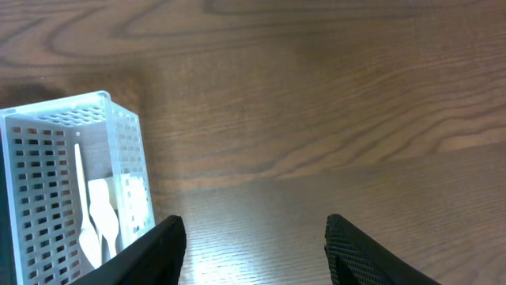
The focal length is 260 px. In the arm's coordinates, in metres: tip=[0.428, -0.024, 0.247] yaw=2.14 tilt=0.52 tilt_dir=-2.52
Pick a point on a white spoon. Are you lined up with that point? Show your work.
White spoon: pixel (88, 240)
Where the gripper would land: (257, 184)
Error right in the image ≈ -0.225 m
Error up in the image ≈ -0.076 m
Image right, in the arm's axes = (cos(yaw), sin(yaw)) = (cos(2.14), sin(2.14)) = (-0.539, 0.842)
Image up, in the arm's axes = (-sin(yaw), cos(yaw)) = (-0.842, -0.539)
Move = error right * image right + error up * image up = -0.225 * (-0.539, 0.842) + (-0.076) * (-0.842, -0.539) = (0.185, -0.148) m
Target = tip + move = (0.428, -0.024) + (0.185, -0.148) = (0.613, -0.172) m
Length of the move = sqrt(0.185^2 + (-0.148)^2) = 0.237 m
Lined up (within 0.02 m)? 0.237 >= 0.02, so no
